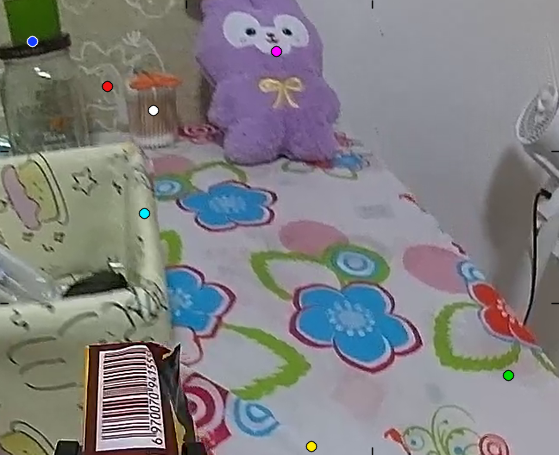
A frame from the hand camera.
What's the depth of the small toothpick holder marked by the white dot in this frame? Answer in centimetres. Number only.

54.8

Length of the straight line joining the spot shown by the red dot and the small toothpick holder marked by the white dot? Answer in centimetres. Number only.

10.0

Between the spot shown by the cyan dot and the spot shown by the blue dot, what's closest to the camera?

spot shown by the cyan dot

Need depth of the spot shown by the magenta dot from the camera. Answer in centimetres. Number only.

52.5

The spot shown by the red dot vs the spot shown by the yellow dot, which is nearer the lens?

spot shown by the yellow dot

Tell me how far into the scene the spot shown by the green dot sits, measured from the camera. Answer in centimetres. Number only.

28.6

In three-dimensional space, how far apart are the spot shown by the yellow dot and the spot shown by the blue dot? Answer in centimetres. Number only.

41.6

